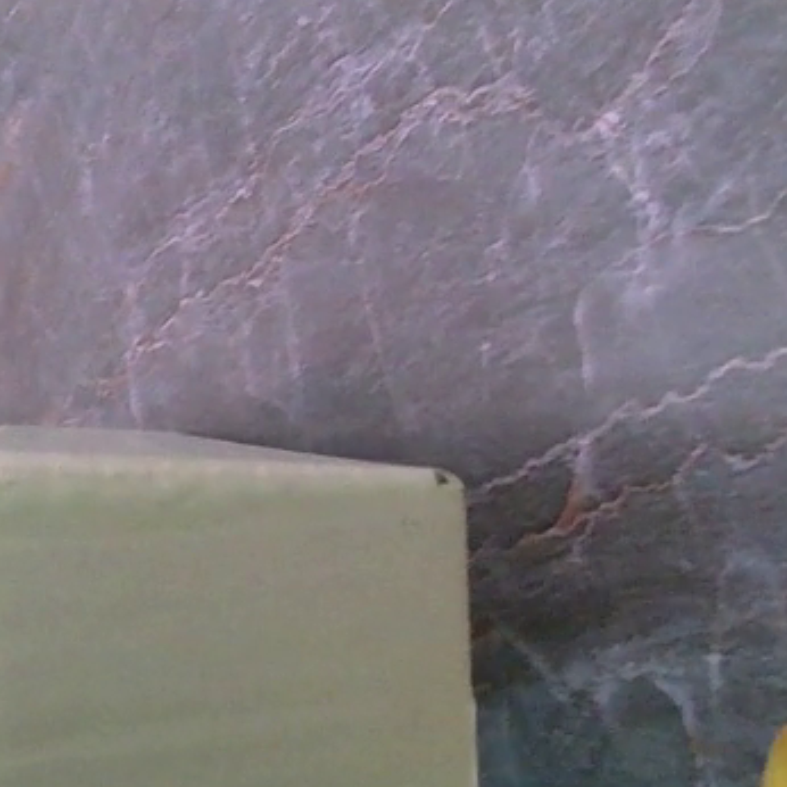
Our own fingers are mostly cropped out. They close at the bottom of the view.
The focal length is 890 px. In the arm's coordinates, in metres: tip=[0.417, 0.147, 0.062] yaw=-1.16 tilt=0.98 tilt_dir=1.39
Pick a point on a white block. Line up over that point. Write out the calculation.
White block: pixel (185, 722)
Spot straight below the gripper: (367, 770)
Gap right in the image ~ 0.009 m, ignoring height (the point only appears left of the landing spot because of the viewpoint)
Gap up in the image ~ 0.013 m
Image right, in the arm's axes = (cos(yaw), sin(yaw)) = (cos(-1.16), sin(-1.16)) = (0.399, -0.917)
Image up, in the arm's axes = (-sin(yaw), cos(yaw)) = (0.917, 0.399)
Move = gap right * image right + gap up * image up = 0.009 * (0.399, -0.917) + 0.013 * (0.917, 0.399) = (0.016, -0.003) m
Target = tip + move = (0.417, 0.147) + (0.016, -0.003) = (0.433, 0.144) m
Length of the move = sqrt(0.016**2 + (-0.003)**2) = 0.016 m
Lined up before moving (within 0.02 m)? 0.016 < 0.02, so yes
